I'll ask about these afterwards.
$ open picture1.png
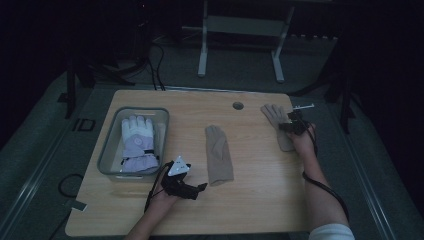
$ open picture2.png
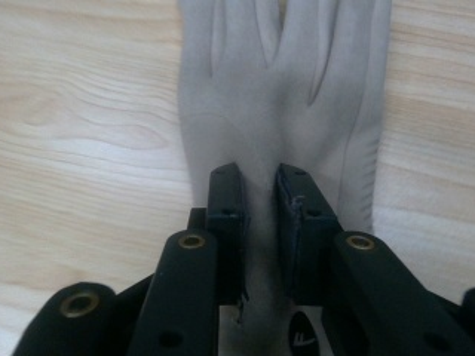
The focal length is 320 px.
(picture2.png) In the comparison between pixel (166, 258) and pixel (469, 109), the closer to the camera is pixel (166, 258).
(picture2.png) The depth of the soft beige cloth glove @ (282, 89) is 12.2 cm.
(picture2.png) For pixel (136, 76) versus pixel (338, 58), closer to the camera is pixel (338, 58).
